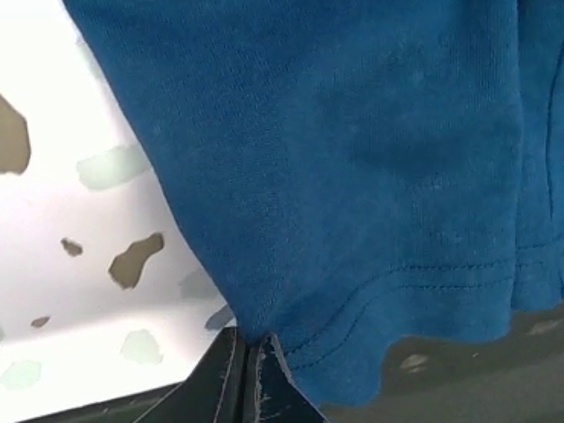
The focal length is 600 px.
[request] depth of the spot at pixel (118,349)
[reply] Around 6.8 in.
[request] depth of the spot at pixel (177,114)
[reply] Around 5.5 in.
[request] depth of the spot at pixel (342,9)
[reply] Around 5.5 in.
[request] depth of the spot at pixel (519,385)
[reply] Around 9.1 in.
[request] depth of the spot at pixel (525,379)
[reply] Around 9.1 in.
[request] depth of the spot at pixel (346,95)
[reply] Around 5.8 in.
